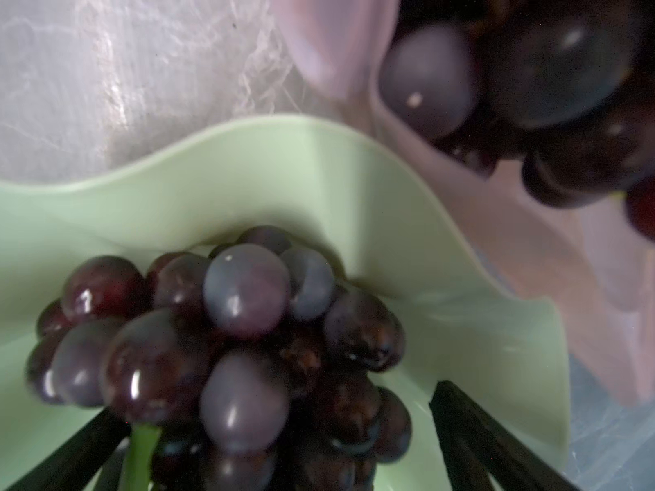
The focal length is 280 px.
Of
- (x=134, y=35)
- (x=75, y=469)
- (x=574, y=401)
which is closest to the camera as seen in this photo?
(x=75, y=469)

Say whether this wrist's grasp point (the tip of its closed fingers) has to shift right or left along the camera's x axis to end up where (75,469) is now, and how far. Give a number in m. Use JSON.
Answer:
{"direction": "left", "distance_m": 0.048}

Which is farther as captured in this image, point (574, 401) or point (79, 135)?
point (574, 401)

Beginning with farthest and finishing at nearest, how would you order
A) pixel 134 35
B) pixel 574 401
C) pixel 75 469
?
pixel 574 401 → pixel 134 35 → pixel 75 469

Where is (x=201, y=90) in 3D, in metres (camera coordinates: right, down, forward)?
(-0.044, -0.050, 0.090)

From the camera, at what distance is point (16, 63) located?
0.250ft

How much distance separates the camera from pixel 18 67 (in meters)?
0.077

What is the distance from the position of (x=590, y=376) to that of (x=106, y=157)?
1.008 ft

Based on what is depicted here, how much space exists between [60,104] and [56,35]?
1.9 cm

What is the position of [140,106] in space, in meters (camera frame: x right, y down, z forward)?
(-0.066, -0.045, 0.089)

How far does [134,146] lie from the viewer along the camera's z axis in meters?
0.093

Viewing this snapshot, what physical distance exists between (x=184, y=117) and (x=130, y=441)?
0.098 m

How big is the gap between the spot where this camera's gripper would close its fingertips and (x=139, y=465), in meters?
0.049

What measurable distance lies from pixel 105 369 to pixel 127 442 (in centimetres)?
3.1

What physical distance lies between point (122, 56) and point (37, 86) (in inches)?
1.20

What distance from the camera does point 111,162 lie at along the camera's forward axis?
94 millimetres

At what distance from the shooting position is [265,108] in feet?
0.316

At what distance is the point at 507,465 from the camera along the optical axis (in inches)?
2.73

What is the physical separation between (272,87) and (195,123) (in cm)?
3.0

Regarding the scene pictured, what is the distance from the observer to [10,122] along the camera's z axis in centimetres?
8.2

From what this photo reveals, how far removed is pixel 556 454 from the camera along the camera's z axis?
9.2 centimetres

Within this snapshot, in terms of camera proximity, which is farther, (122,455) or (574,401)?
(574,401)

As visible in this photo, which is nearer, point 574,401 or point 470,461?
point 470,461

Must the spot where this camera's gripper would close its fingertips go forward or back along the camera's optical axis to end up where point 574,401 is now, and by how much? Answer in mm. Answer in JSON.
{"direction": "forward", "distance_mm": 126}

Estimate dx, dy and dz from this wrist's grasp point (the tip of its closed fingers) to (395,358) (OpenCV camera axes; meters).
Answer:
(0.030, -0.017, -0.008)

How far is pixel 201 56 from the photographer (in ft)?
0.284

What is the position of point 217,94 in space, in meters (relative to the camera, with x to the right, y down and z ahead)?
(-0.039, -0.049, 0.092)
